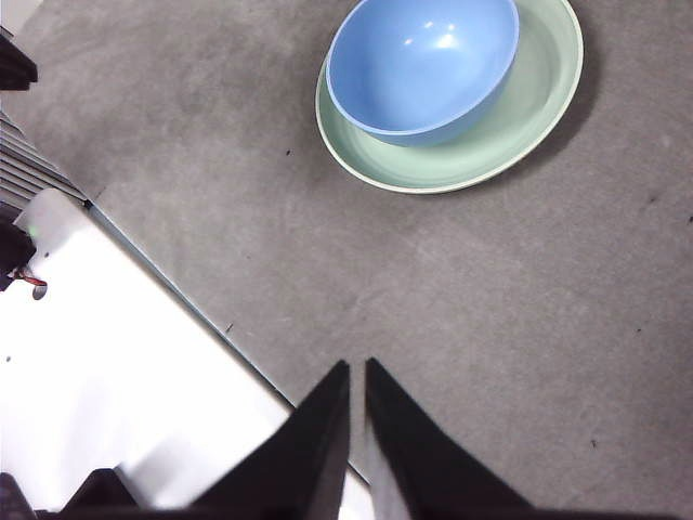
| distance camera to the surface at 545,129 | 0.324 m. |
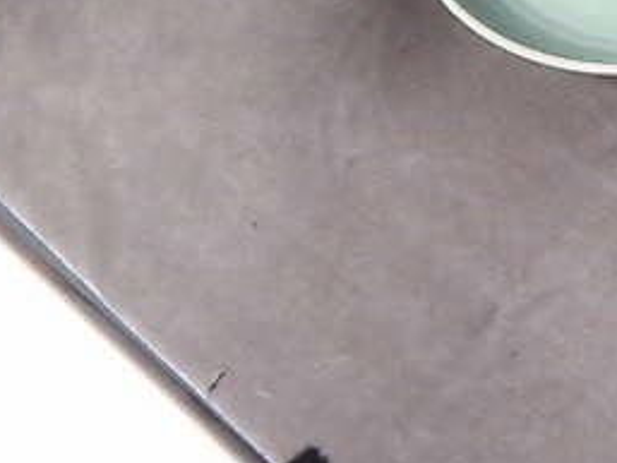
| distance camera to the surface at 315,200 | 0.405 m. |
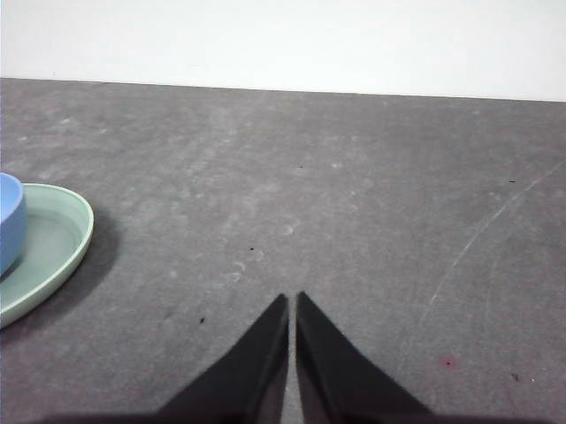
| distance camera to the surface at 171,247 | 0.338 m. |
